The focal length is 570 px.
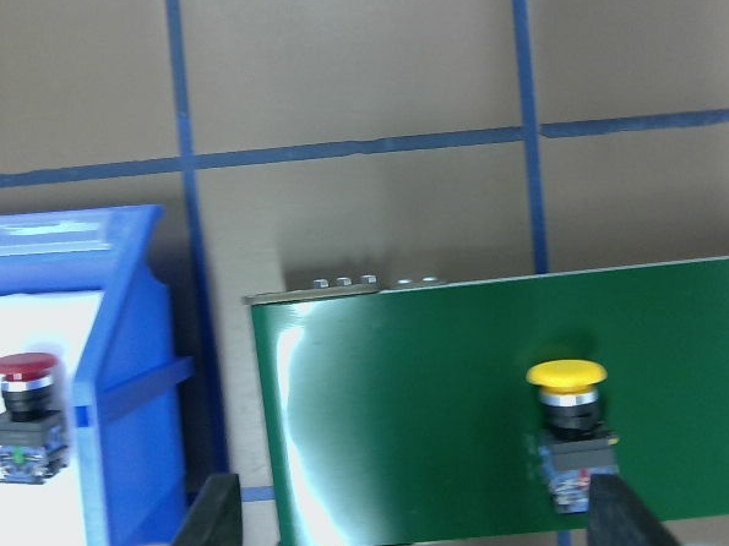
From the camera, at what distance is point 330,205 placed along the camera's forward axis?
1.306ft

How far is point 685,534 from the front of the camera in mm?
397

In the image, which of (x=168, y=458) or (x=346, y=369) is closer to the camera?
(x=346, y=369)

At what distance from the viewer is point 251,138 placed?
399 millimetres

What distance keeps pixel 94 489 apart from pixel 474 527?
208mm

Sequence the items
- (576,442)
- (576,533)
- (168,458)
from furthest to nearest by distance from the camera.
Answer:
(576,533) > (168,458) > (576,442)

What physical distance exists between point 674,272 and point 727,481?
5.03 inches

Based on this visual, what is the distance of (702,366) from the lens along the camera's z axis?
32.5 centimetres

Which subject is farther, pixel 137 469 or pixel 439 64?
pixel 439 64

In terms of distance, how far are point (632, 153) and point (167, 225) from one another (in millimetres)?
327

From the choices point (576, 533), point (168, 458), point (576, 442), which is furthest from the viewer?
point (576, 533)

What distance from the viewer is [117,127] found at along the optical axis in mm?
402

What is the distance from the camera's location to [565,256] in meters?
0.392

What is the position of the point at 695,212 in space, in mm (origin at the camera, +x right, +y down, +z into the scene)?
(228, -42, 388)

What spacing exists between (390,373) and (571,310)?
11.1 centimetres

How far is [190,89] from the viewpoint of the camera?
39.9 cm

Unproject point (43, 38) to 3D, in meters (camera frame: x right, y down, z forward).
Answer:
(-0.225, -0.164, 0.403)

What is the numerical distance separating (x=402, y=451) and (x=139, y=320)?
173mm

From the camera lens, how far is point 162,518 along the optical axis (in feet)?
1.181

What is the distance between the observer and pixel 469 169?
0.393 meters

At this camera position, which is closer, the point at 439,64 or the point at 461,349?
the point at 461,349

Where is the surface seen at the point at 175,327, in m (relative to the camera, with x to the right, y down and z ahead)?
(-0.134, 0.039, 0.405)

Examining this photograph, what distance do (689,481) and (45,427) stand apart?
391 mm
